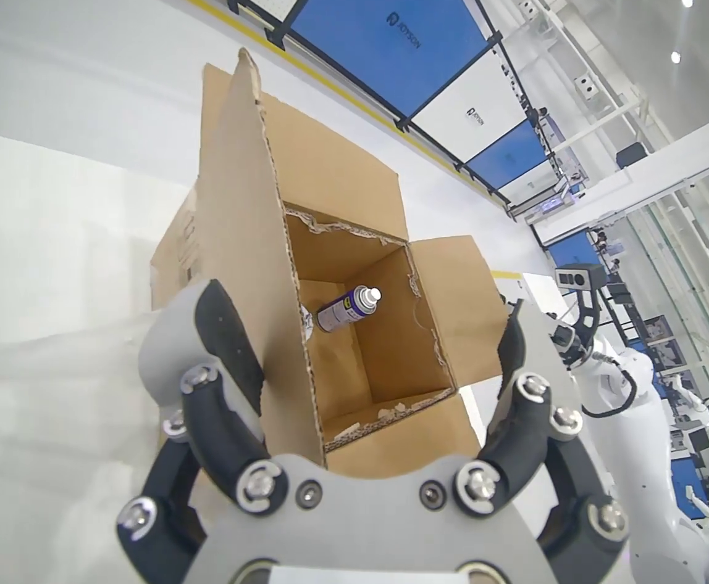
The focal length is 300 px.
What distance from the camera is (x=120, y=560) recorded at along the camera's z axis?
0.788 ft

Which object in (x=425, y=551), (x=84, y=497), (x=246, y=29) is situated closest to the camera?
(x=425, y=551)

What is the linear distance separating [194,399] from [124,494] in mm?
297

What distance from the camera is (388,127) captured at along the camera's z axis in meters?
2.61

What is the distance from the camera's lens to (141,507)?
65mm

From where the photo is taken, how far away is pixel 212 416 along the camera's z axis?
7.1 centimetres

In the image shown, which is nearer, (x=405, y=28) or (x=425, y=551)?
(x=425, y=551)

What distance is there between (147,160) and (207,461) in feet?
4.26

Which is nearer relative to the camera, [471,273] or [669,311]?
[471,273]

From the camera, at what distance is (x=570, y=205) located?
4872mm

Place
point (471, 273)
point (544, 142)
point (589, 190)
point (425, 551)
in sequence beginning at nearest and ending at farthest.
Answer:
point (425, 551) → point (471, 273) → point (544, 142) → point (589, 190)

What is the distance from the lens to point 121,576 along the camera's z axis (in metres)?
0.24

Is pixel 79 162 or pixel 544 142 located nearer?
pixel 79 162

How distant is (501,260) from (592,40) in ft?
16.13

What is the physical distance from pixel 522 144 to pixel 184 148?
12.516 feet

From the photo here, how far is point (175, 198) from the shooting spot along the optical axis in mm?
403

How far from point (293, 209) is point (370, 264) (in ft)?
0.64

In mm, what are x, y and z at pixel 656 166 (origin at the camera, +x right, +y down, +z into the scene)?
(4561, -1906, 3913)

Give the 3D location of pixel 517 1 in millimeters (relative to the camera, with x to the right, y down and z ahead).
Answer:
(2736, -4925, 4421)

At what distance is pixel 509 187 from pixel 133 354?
5042 mm

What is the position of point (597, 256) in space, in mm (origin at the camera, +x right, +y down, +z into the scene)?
(4249, -613, 4829)

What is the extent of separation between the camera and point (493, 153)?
3.52 meters

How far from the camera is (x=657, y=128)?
14.068 feet
